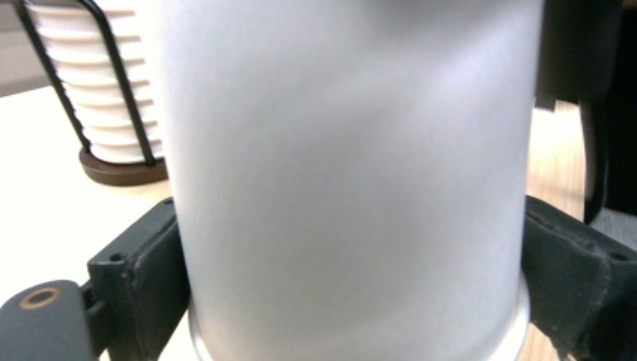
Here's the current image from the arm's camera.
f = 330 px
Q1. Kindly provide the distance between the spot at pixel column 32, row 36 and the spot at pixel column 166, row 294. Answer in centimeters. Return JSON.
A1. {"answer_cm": 24.2}

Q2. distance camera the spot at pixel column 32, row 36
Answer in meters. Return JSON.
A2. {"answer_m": 0.212}

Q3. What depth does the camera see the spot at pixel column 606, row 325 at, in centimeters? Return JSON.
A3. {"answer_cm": 6.0}

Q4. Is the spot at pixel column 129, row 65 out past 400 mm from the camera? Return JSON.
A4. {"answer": false}

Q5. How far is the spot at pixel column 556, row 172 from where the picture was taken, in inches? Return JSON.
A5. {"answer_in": 10.2}

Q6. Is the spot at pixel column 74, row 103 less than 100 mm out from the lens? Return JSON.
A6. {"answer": false}

